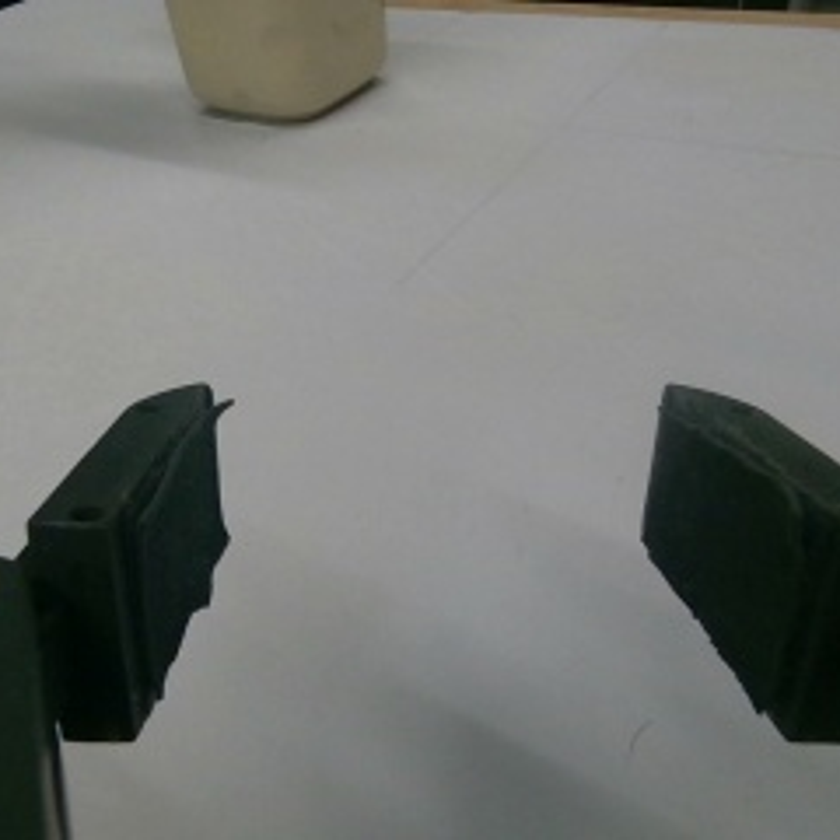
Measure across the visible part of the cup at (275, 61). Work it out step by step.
Real span ≈ 9.2 cm
Edges: (183, 61), (383, 61)
Span in pixels = 383 − 183 = 200 px
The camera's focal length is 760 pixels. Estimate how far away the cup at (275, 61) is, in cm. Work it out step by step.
Distance = focal length × real span ÷ span in pixels = 760 × 9.2 ÷ 200 = 35.0 cm
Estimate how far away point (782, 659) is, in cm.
7.5
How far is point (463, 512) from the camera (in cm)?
16.4
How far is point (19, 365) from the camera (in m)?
0.23
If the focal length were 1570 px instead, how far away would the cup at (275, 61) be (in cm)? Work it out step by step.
Distance = focal length × real span ÷ span in pixels = 1570 × 9.2 ÷ 200 = 72.2 cm
